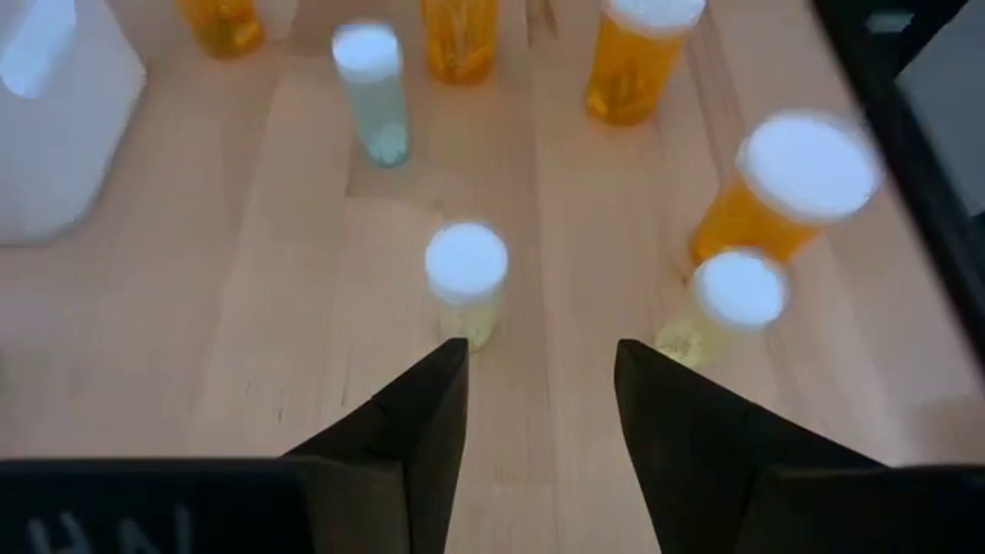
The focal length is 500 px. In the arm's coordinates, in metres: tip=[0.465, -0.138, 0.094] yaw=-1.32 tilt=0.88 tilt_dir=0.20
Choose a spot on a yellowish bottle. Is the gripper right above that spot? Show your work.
Yellowish bottle: pixel (736, 305)
Where the gripper would land: (510, 456)
Gap right in the picture ≈ 0.068 m
Gap up in the picture ≈ 0.034 m
Picture right, in the arm's axes = (cos(yaw), sin(yaw)) = (cos(-1.32), sin(-1.32)) = (0.248, -0.969)
Picture up, in the arm's axes = (-sin(yaw), cos(yaw)) = (0.969, 0.248)
Move = gap right * picture right + gap up * picture up = 0.068 * (0.248, -0.969) + 0.034 * (0.969, 0.248) = (0.050, -0.057) m
New position = tip + move = (0.465, -0.138) + (0.050, -0.057) = (0.515, -0.195) m
Distance to move = sqrt(0.050^2 + (-0.057)^2) = 0.076 m
Lined up (within 0.02 m)? 0.076 >= 0.02, so no
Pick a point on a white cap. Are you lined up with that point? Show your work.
White cap: pixel (467, 259)
Where the gripper would land: (510, 456)
Gap right in the picture ≈ -0.018 m
Gap up in the picture ≈ 0.047 m
Picture right, in the arm's axes = (cos(yaw), sin(yaw)) = (cos(-1.32), sin(-1.32)) = (0.248, -0.969)
Picture up, in the arm's axes = (-sin(yaw), cos(yaw)) = (0.969, 0.248)
Move = gap right * picture right + gap up * picture up = -0.018 * (0.248, -0.969) + 0.047 * (0.969, 0.248) = (0.041, 0.029) m
New position = tip + move = (0.465, -0.138) + (0.041, 0.029) = (0.506, -0.109) m
Distance to move = sqrt(0.041^2 + 0.029^2) = 0.050 m
Lined up (within 0.02 m)? 0.050 >= 0.02, so no
